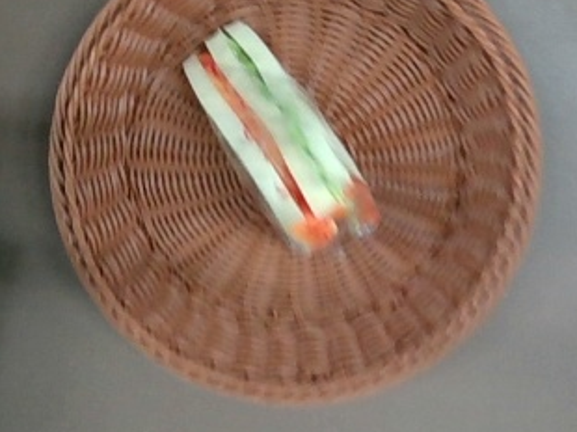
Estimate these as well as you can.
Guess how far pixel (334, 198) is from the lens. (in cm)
~36.5cm

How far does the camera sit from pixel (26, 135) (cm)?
~48.5cm

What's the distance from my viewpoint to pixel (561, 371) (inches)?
~20.4in

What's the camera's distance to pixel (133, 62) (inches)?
~17.7in

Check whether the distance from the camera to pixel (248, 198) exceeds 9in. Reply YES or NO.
YES

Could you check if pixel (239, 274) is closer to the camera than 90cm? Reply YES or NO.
YES

